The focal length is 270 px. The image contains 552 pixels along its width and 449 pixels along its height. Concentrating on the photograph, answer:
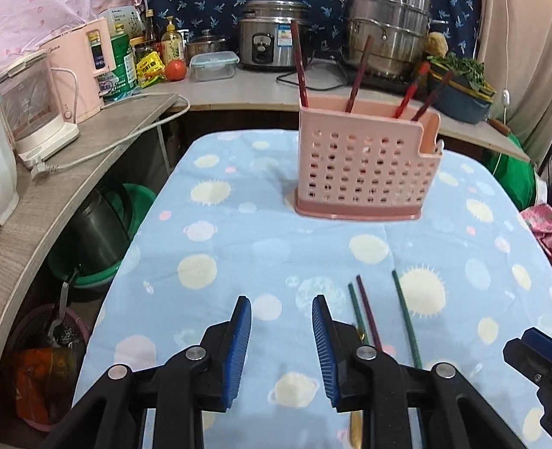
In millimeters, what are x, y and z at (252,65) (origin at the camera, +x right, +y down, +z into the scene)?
(-79, -524, 763)

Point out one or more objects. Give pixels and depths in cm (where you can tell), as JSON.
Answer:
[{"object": "pink perforated utensil holder", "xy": [365, 165], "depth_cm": 28.9}, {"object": "green chopstick", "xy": [407, 317], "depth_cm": 23.9}, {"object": "steel steamer pot", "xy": [386, 30], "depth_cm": 55.3}, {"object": "kettle", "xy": [38, 109]}, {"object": "rice cooker", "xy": [271, 40], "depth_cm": 68.5}]

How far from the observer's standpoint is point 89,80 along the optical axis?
0.45 meters

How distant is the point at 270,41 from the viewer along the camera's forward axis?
2.249 feet

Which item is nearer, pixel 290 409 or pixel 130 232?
pixel 290 409

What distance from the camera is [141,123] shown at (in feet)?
1.43

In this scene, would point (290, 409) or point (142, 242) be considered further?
point (142, 242)

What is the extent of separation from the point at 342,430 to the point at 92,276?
1.712ft

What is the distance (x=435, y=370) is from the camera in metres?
0.06

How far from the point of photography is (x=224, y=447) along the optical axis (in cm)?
15.8

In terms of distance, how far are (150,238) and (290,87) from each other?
554mm

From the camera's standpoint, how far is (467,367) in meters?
0.19

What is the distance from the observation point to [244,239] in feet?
1.05

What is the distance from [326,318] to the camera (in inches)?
3.80

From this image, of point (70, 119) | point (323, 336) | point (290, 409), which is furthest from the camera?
point (70, 119)

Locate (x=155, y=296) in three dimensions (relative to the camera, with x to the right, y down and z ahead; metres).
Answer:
(-0.131, 0.077, 0.260)

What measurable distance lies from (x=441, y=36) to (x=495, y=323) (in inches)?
37.32

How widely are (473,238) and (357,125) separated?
0.25 meters
